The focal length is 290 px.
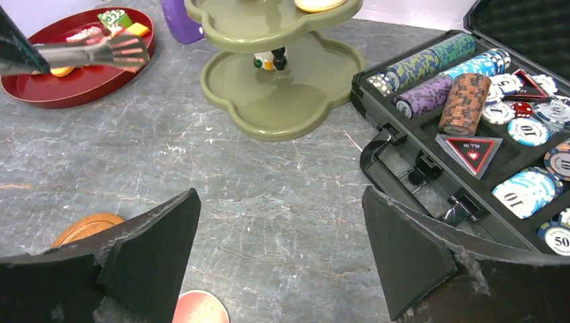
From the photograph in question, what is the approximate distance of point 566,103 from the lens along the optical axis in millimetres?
350

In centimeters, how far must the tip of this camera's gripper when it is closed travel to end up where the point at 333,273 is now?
20.9

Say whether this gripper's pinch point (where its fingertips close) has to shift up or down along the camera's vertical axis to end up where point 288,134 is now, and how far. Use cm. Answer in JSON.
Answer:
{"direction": "up", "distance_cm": 5.8}

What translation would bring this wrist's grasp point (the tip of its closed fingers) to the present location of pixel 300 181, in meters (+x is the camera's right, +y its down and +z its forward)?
(0.024, 0.008, 0.240)

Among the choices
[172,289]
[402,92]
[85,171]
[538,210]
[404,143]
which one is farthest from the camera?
[85,171]

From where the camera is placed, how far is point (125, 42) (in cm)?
40.0

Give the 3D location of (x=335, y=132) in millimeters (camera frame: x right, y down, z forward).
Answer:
(77, -45, 429)

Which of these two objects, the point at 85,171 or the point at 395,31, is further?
the point at 395,31

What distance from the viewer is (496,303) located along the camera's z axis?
5.8 cm

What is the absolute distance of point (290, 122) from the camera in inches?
17.29

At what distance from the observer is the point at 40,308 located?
5.7cm

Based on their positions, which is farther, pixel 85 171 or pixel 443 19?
pixel 443 19

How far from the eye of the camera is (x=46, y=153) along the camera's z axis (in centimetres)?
46.5

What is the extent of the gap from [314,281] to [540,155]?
0.283 m

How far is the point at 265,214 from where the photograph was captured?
0.368m

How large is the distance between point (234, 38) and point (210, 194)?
0.655 ft

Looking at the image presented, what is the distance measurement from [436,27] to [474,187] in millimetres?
380

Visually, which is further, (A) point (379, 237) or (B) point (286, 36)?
(B) point (286, 36)

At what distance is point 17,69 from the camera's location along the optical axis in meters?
0.316

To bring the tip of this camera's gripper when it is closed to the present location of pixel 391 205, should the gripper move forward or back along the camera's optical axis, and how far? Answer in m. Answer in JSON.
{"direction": "back", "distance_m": 0.035}

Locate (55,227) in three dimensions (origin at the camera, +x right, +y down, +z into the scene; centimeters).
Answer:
(-30.8, 8.7, 38.9)

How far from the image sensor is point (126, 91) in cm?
53.0

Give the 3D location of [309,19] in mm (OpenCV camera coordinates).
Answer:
(30, -165, 332)

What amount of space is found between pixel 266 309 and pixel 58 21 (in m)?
0.751

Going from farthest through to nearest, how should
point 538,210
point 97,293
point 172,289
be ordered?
1. point 538,210
2. point 172,289
3. point 97,293

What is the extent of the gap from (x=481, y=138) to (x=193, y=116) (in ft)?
1.334
